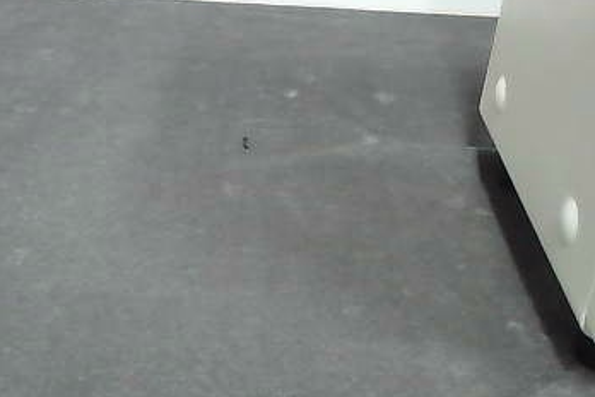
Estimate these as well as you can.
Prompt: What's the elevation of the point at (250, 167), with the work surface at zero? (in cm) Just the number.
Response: 0.0

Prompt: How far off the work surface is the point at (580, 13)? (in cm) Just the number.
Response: 12.1

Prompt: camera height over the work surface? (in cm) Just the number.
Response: 20.8

